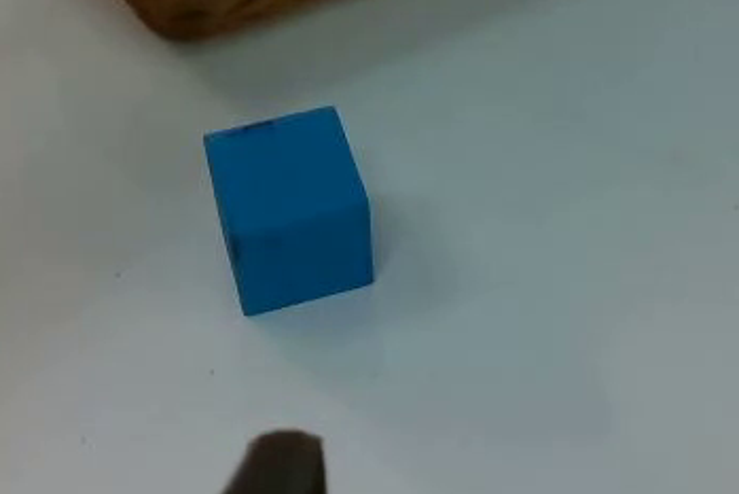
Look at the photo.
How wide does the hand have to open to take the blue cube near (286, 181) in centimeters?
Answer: Roughly 5.0 cm.
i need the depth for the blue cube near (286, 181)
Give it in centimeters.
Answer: The blue cube near (286, 181) sits about 44.9 cm away.
